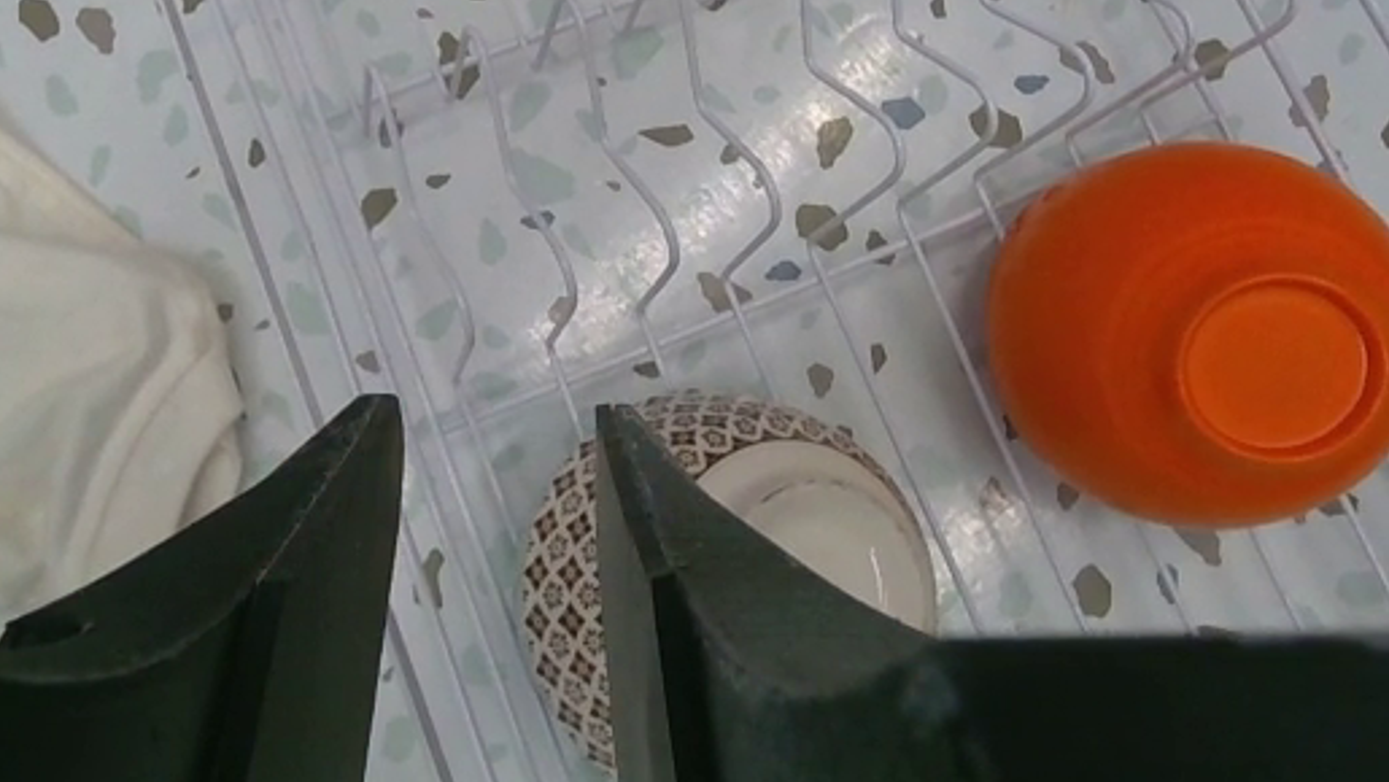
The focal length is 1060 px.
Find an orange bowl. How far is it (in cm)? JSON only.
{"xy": [1193, 303], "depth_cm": 26.1}
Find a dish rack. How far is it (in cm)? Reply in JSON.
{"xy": [694, 95], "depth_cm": 36.8}
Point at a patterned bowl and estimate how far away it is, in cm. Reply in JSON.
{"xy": [796, 478], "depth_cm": 25.7}
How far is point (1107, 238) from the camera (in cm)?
28.1
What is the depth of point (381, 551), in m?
0.127
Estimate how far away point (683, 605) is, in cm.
7.9
